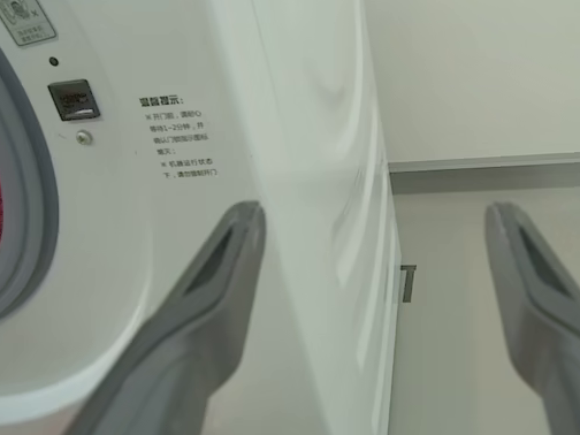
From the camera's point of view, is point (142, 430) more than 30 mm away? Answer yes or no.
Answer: Yes.
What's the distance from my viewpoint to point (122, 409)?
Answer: 67 mm.
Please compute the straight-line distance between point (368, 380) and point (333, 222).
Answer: 163 mm.
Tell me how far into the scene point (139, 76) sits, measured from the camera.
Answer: 243 mm.
